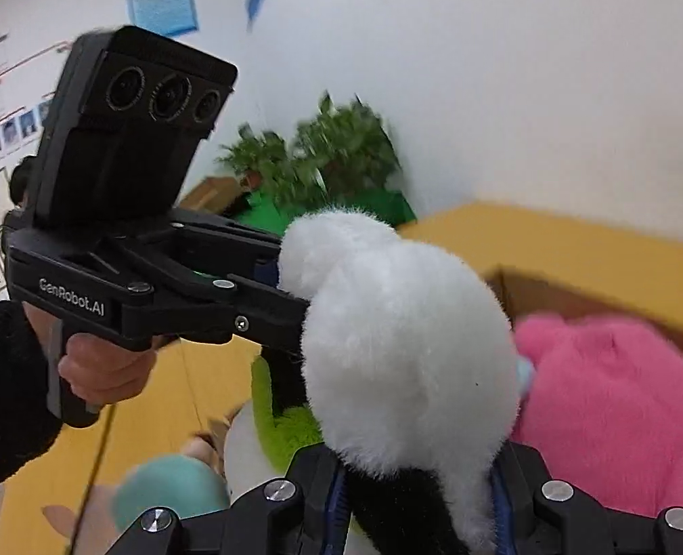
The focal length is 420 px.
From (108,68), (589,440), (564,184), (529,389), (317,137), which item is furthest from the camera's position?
(317,137)

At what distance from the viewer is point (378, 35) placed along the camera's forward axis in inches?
44.29

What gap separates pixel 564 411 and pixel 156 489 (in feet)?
0.971

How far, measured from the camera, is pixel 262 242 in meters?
0.169

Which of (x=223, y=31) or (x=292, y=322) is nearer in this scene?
(x=292, y=322)

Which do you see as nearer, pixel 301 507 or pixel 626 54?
pixel 301 507

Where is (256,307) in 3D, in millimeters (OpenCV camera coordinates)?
(-25, 8, 117)

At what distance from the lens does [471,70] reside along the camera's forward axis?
34.12 inches

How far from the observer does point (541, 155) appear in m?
0.789

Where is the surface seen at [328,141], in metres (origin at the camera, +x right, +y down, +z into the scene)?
(-0.051, -0.432, 1.281)

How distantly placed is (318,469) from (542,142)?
0.872 meters

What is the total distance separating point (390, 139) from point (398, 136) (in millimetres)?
44

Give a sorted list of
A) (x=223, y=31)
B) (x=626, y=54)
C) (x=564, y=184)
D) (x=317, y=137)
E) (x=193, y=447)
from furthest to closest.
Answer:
1. (x=223, y=31)
2. (x=317, y=137)
3. (x=564, y=184)
4. (x=626, y=54)
5. (x=193, y=447)

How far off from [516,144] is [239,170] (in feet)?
5.680

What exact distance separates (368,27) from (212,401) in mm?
1159

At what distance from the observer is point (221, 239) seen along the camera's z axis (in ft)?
0.549

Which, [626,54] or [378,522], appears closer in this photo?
[378,522]

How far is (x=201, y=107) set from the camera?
0.538ft

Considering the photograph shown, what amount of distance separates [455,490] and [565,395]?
0.187 meters

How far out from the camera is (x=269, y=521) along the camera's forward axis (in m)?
0.069

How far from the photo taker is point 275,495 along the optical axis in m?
0.078

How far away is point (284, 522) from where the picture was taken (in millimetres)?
73

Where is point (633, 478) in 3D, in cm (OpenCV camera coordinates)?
(16.0, 11.3, 17.0)
